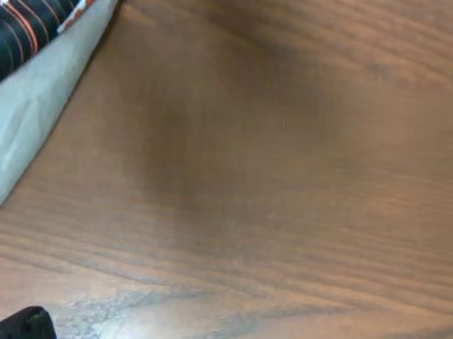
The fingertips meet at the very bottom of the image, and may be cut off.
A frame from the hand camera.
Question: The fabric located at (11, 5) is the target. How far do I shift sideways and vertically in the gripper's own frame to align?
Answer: 0.139 m left, 0.052 m up.

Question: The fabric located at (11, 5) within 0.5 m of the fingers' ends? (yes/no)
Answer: Yes.

